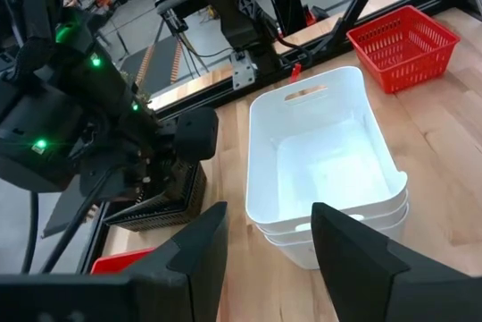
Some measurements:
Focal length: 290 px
With respect to the fingers, the white basket at (319,160) is located on the right.
With respect to the fingers, the black basket at (171,208) is located on the left.
